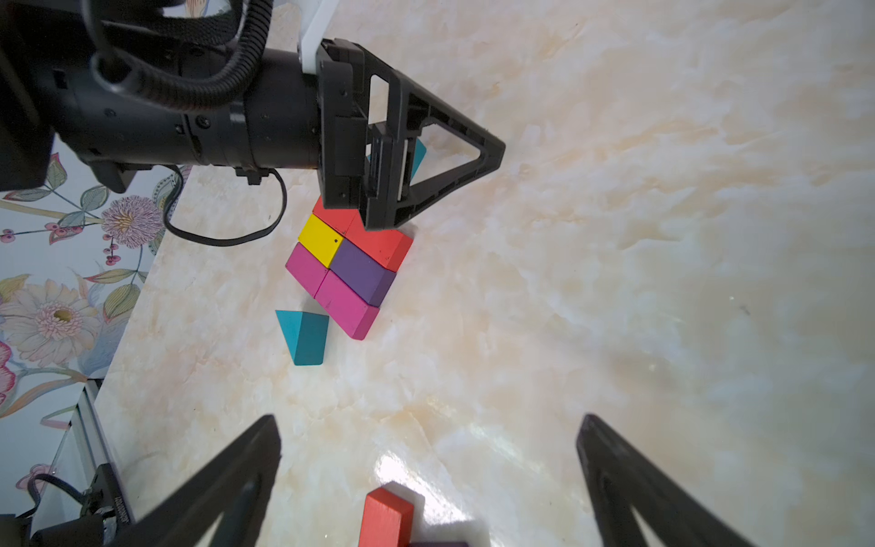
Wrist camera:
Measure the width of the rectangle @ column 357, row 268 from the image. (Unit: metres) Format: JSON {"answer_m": 0.030}
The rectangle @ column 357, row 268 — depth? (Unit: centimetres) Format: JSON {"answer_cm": 25.8}
